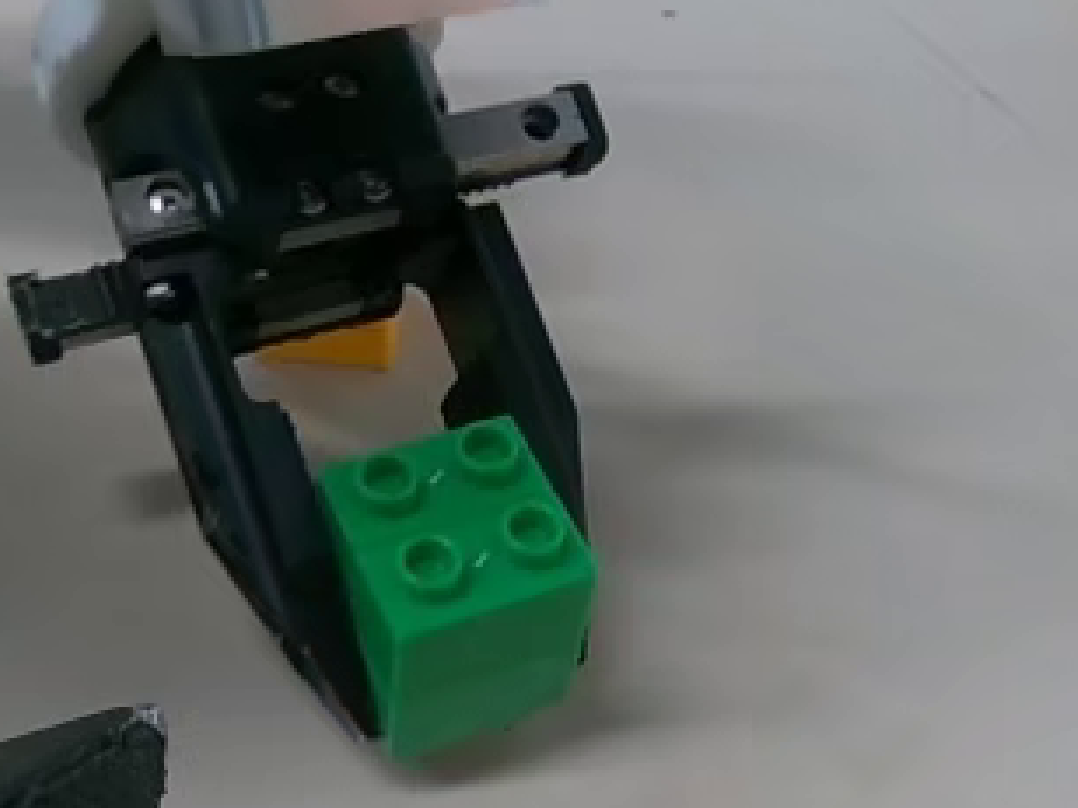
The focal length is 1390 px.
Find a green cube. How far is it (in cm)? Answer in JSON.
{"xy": [470, 568], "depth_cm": 18.5}
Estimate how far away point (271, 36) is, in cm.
16.0
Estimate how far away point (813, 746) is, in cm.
22.2
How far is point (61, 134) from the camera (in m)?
0.216
